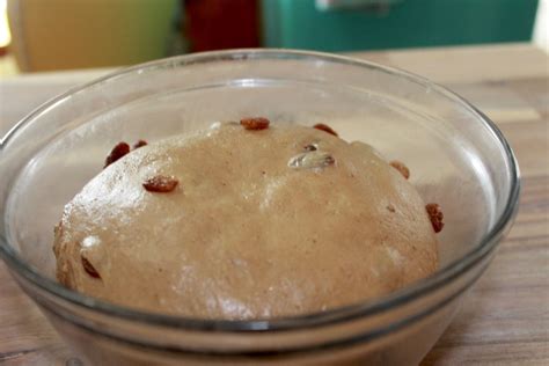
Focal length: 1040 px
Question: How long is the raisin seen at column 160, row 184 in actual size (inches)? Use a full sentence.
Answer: The actual length of the raisin seen at column 160, row 184 is close to 0.6 in.

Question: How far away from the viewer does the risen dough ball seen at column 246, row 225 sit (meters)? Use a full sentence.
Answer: The risen dough ball seen at column 246, row 225 sits 0.430 m from the camera.

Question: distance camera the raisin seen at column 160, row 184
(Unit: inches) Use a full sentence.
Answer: The raisin seen at column 160, row 184 sits 17.7 in from the camera.

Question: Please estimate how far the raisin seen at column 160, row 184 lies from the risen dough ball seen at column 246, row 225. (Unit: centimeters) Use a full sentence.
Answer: The distance from the raisin seen at column 160, row 184 to the risen dough ball seen at column 246, row 225 is 4.6 cm.

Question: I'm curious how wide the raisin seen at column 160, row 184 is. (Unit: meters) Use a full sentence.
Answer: The true width of the raisin seen at column 160, row 184 is 0.008 m.

